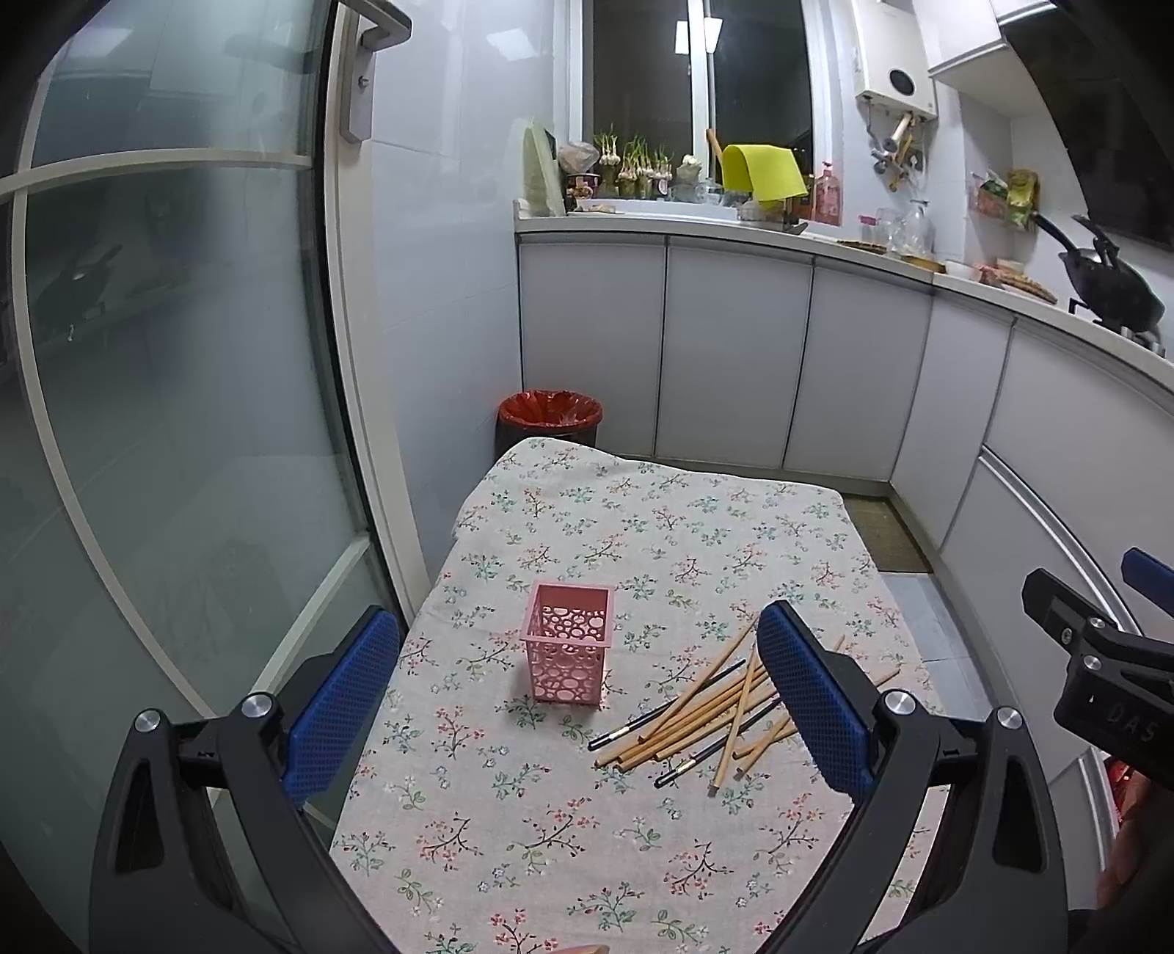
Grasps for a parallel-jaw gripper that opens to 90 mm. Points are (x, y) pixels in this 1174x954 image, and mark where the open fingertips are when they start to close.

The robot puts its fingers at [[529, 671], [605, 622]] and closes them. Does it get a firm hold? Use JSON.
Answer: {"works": false, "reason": "finger_hits_object"}

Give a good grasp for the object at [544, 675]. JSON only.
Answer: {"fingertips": [[519, 645], [619, 645]]}

